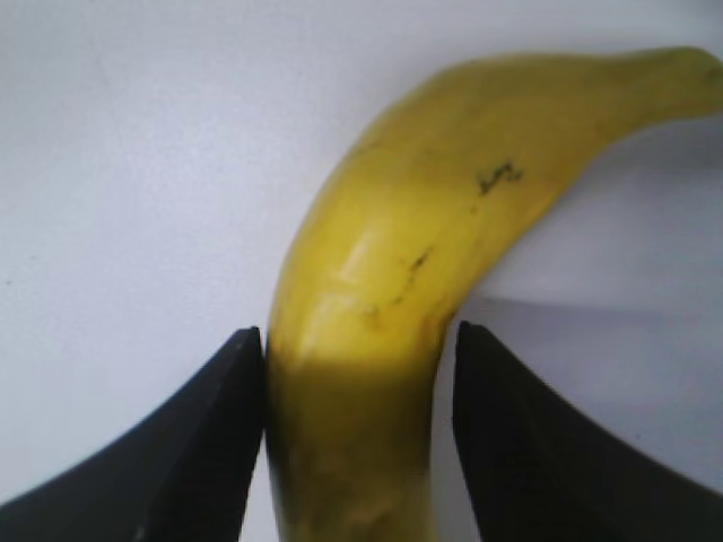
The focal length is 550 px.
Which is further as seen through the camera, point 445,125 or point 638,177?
point 638,177

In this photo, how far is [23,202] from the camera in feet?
0.44

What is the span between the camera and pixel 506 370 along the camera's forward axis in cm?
9.7

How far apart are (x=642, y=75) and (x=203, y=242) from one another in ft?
0.33

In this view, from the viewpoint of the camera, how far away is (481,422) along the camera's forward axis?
0.10 metres

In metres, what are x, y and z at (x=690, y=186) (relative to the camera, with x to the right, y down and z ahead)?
(0.077, -0.015, 0.131)

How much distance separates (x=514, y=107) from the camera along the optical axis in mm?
92

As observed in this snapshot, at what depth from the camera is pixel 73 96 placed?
0.428 feet

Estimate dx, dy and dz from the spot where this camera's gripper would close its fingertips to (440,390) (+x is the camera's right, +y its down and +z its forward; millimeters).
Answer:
(20, 10, 19)

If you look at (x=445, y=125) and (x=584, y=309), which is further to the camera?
(x=584, y=309)

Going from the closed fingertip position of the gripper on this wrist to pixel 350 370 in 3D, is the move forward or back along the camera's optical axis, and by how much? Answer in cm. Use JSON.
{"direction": "back", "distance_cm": 2.9}

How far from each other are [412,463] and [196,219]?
0.249ft

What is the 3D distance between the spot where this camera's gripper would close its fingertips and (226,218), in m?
0.05

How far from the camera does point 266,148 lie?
13.2 centimetres

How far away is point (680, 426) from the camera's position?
0.14 meters

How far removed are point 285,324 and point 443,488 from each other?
7.5cm

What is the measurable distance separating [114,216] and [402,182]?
0.265ft

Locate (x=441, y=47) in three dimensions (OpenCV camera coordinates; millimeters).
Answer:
(18, -46, 127)

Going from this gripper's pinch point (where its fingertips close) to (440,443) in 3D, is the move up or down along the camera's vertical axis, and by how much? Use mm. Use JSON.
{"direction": "down", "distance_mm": 24}

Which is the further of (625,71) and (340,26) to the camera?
(340,26)

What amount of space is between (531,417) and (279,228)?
75 millimetres

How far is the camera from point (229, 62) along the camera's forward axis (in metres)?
0.13

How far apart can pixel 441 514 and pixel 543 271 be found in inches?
2.70

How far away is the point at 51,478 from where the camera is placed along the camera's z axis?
0.15 meters

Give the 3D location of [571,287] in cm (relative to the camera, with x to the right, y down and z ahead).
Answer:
(5.0, 0.9, 13.6)
